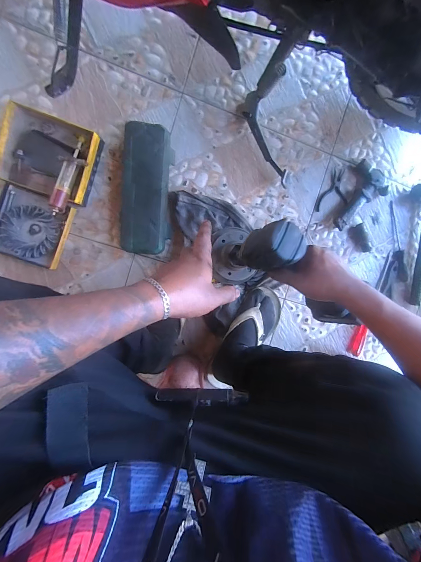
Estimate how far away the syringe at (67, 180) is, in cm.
54.1
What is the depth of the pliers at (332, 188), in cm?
68.9
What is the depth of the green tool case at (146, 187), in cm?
59.6
